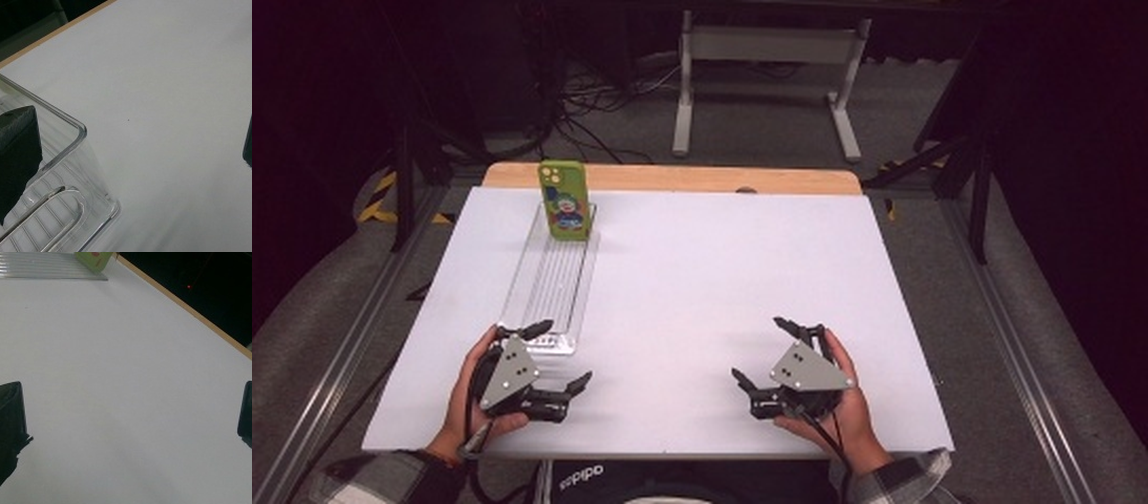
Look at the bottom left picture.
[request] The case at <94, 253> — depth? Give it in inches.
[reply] It's 16.1 inches away.
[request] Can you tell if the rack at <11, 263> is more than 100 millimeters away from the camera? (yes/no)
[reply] Yes.
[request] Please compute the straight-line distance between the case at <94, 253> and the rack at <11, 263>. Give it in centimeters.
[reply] About 14.2 centimeters, straight-line.
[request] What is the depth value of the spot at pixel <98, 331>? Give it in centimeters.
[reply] Close to 29.9 centimeters.
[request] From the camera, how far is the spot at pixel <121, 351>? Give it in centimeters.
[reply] It's 28.7 centimeters away.
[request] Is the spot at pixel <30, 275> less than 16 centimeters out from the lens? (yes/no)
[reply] No.
